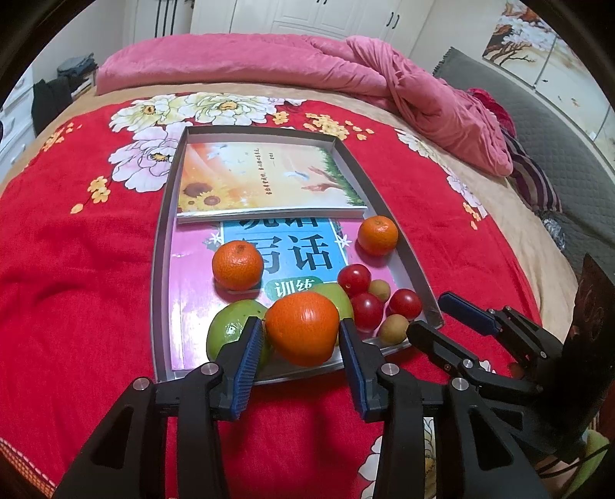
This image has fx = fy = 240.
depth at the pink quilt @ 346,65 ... 53.9 centimeters.
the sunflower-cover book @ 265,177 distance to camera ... 25.6 centimeters.
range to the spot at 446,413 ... 5.8 centimeters.
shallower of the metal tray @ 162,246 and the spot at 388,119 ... The metal tray @ 162,246.
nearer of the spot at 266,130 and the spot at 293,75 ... The spot at 266,130.
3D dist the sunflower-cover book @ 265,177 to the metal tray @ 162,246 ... 14.3 centimeters.
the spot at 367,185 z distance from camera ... 27.6 centimeters.
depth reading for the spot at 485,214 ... 37.2 centimeters.
